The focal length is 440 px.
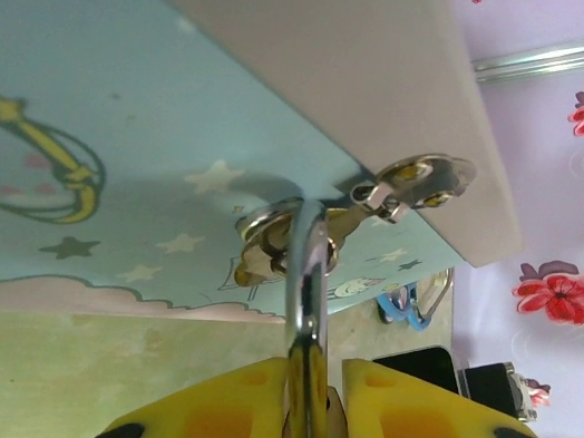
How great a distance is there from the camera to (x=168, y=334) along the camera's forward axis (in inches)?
6.34

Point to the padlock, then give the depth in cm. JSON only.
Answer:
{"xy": [309, 284], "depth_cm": 6.9}

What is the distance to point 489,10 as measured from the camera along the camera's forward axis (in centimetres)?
60.1

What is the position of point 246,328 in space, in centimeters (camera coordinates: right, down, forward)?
(-2.0, 5.0, 20.1)

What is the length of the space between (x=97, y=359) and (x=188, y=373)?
0.041 meters

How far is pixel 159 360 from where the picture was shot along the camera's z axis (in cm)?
15.7

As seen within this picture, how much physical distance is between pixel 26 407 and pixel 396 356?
0.456 feet

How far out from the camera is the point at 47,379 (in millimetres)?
123

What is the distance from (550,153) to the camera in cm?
64.1

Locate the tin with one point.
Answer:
(88, 84)

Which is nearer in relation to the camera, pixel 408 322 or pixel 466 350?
pixel 408 322

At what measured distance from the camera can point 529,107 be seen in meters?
0.673

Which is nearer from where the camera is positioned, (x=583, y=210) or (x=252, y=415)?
(x=252, y=415)

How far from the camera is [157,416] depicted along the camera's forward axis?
6.7 cm

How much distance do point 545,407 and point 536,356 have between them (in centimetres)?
6.5

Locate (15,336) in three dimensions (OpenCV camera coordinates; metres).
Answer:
(-0.072, 0.030, 0.116)

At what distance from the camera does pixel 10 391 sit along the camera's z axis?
11.5 centimetres
